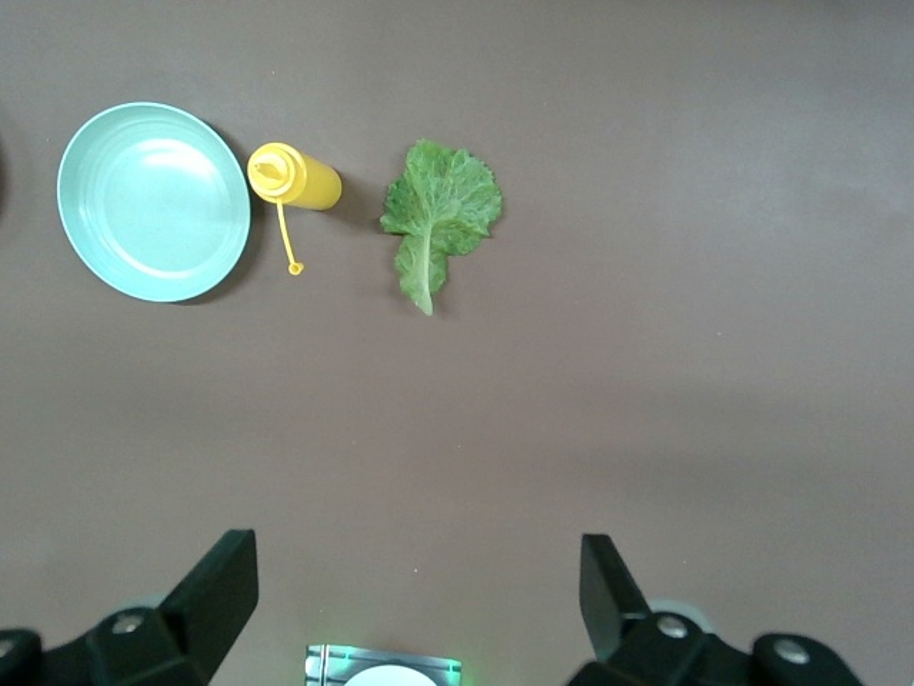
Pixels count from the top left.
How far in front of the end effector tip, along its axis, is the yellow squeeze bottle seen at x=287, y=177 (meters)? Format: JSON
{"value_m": 0.294}
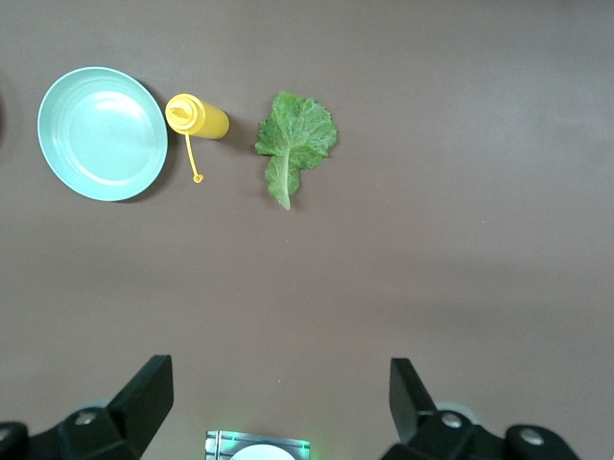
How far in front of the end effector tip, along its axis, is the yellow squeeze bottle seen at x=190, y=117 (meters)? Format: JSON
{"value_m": 0.291}
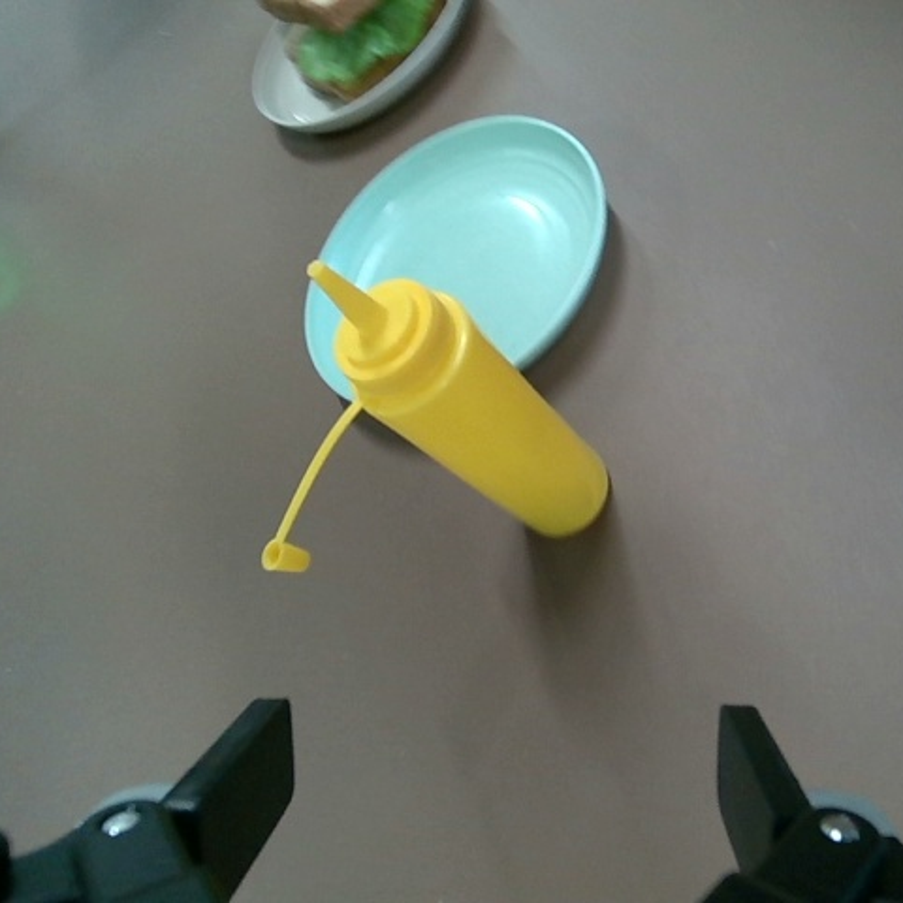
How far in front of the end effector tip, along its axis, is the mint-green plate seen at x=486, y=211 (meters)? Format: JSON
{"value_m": 0.304}
